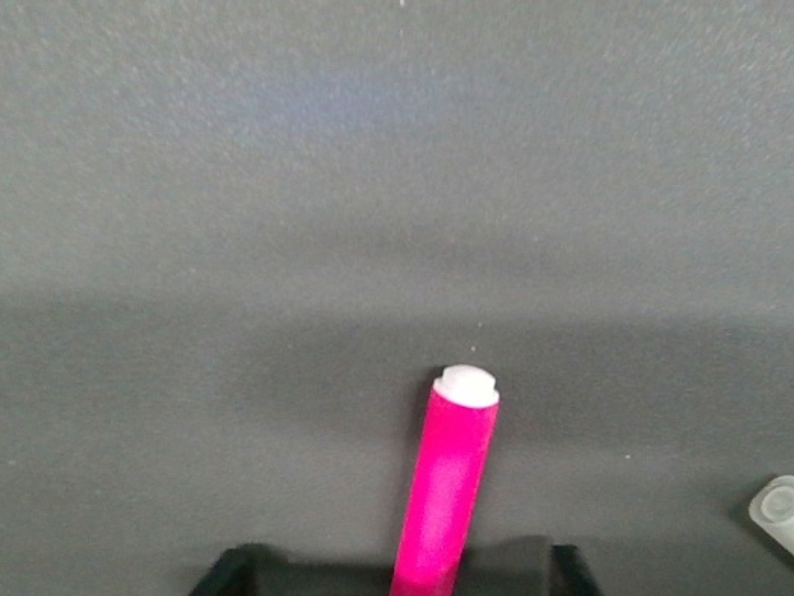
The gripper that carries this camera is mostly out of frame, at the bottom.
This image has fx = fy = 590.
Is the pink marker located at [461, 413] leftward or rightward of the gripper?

Right.

